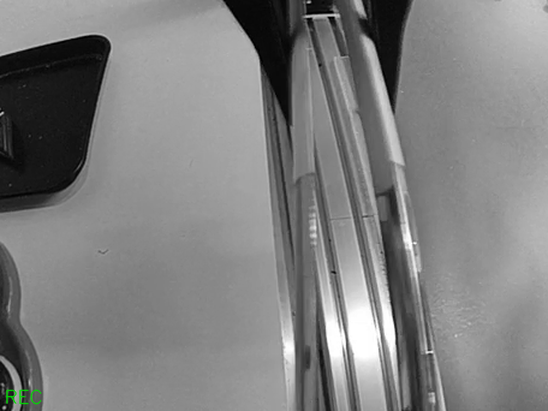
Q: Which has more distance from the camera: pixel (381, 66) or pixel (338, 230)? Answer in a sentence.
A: Of pixel (338, 230) and pixel (381, 66), the more remote from the camera is pixel (338, 230).
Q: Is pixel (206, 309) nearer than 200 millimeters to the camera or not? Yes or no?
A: No
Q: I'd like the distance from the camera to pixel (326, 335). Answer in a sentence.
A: From where the picture was taken, pixel (326, 335) is about 311 millimeters away.
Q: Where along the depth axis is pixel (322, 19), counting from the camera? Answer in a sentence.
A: The camera is separated from pixel (322, 19) by 492 millimeters.
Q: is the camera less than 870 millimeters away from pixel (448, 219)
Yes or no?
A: Yes
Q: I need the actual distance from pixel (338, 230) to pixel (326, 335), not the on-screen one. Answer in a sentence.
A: Pixel (326, 335) lies at a distance from pixel (338, 230) of about 93 millimeters.
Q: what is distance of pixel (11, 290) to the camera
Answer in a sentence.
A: The distance between the camera and pixel (11, 290) comes out to 324 millimeters.
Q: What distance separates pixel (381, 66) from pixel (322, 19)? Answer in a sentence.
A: The vector from pixel (381, 66) to pixel (322, 19) has a length of 431 millimeters.
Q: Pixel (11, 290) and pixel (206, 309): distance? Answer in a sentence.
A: Pixel (11, 290) and pixel (206, 309) are 191 millimeters apart.
